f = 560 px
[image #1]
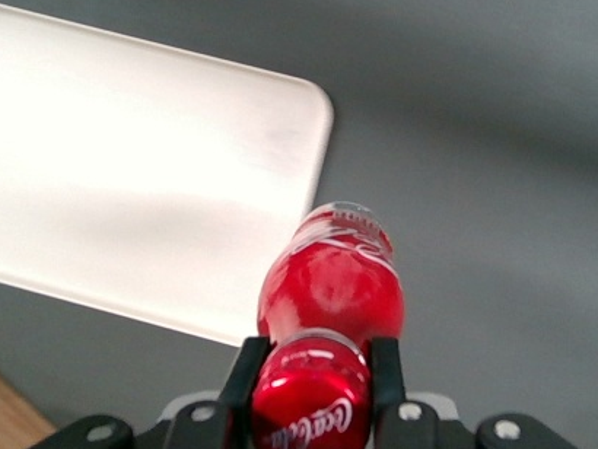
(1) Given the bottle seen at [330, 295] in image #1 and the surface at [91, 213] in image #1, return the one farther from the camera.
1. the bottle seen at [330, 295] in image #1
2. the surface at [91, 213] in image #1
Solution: 2
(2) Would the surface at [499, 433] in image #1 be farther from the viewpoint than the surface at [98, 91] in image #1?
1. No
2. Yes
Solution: 1
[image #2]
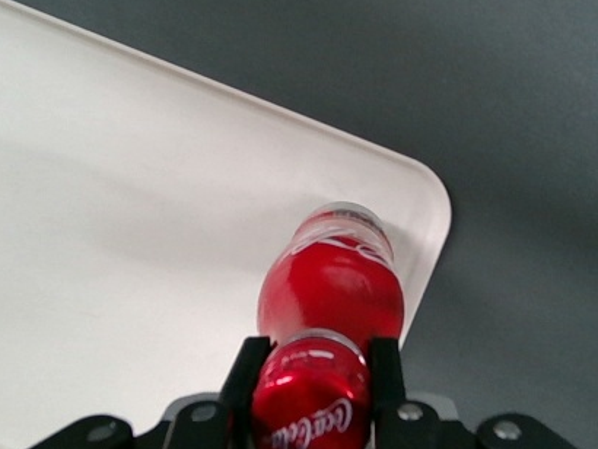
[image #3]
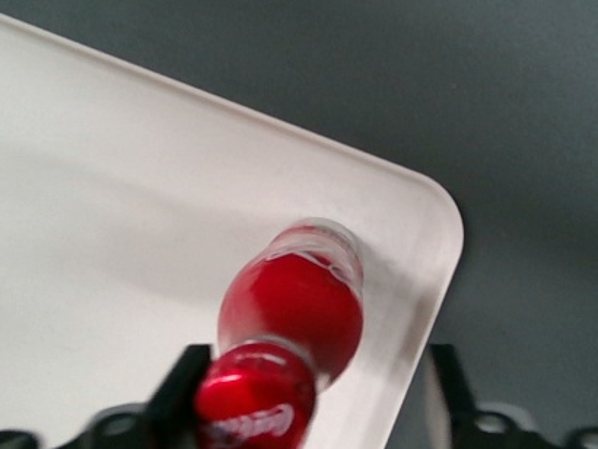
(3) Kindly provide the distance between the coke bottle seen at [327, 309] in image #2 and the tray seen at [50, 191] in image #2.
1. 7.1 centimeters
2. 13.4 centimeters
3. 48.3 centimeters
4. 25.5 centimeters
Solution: 4
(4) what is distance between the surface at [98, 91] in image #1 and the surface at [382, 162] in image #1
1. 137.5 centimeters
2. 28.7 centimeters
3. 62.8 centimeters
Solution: 2
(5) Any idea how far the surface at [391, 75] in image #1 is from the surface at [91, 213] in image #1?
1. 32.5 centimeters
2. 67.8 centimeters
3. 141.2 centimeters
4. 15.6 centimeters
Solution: 1
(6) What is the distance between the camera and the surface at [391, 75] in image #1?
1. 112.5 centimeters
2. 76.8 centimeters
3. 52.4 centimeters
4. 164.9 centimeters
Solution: 3
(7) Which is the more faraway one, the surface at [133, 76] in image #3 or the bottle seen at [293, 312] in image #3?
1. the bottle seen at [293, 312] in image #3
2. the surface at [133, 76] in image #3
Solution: 2
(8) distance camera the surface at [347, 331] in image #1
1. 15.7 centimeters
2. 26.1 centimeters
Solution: 1
